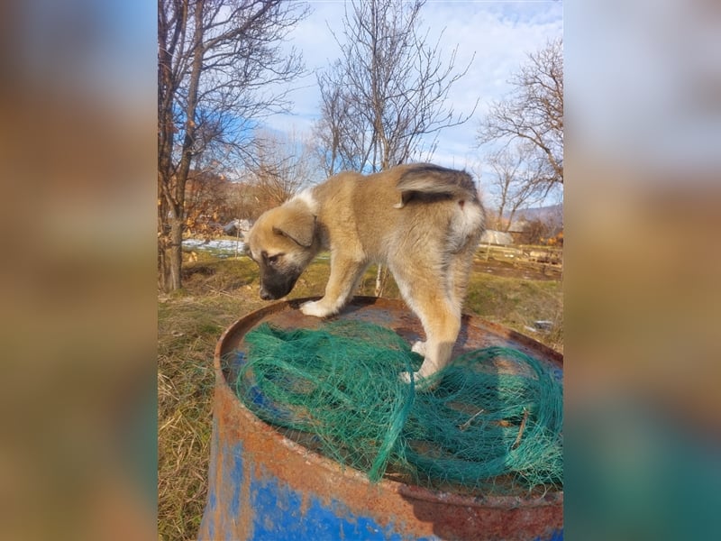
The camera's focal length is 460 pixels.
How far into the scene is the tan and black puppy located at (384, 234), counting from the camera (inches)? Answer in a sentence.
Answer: I'd say 30.3 in.
